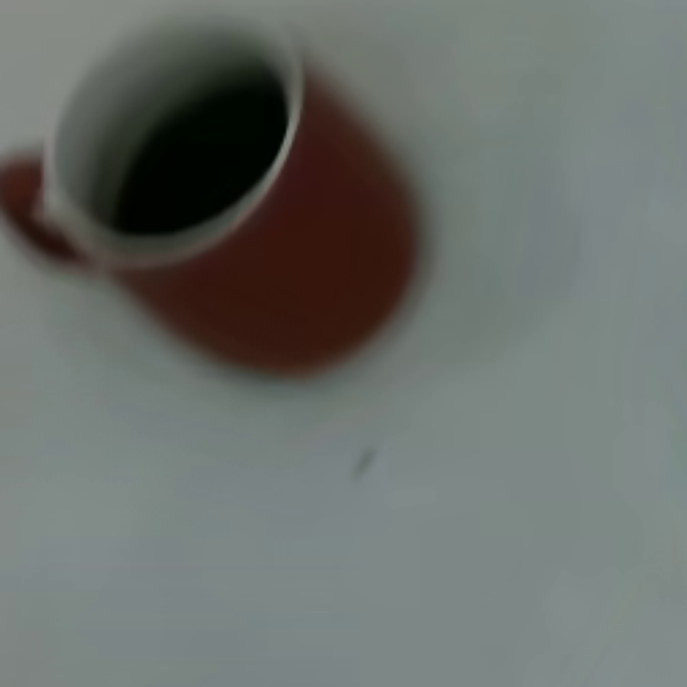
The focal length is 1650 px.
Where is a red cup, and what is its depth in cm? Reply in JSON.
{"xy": [276, 273], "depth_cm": 47.1}
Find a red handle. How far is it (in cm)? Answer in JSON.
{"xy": [17, 186], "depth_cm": 53.6}
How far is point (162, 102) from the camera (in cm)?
48.7
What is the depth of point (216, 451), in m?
0.528
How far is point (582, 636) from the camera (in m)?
0.468
